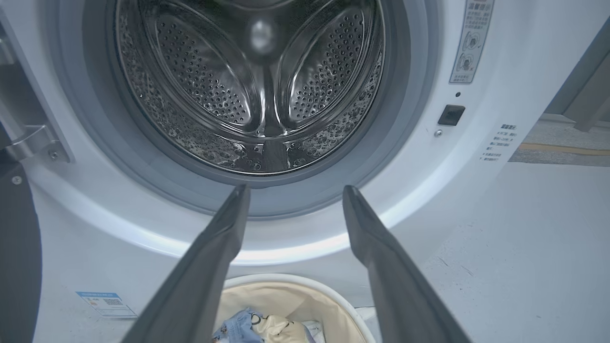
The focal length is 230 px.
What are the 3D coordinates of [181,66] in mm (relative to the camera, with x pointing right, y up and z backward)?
(-301, 279, -539)

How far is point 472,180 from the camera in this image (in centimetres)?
30.1

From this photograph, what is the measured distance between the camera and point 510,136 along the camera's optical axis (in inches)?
10.28

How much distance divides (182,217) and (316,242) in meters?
0.201

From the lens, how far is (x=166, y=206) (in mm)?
298

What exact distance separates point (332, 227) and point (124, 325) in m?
0.491

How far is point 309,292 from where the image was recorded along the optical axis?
39.1cm

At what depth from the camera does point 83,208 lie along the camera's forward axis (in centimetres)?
27.0

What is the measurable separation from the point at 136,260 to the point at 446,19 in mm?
471

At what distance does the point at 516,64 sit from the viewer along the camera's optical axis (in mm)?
210

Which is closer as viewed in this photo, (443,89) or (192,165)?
(443,89)

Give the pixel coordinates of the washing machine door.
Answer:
[16,247]

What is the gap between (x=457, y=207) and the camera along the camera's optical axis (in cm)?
33.8

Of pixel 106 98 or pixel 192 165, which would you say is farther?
pixel 192 165

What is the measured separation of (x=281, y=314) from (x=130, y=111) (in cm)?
38.5

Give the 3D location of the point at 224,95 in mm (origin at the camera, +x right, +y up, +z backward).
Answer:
(-215, 228, -595)

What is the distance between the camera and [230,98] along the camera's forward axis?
0.603 m

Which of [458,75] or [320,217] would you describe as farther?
[320,217]
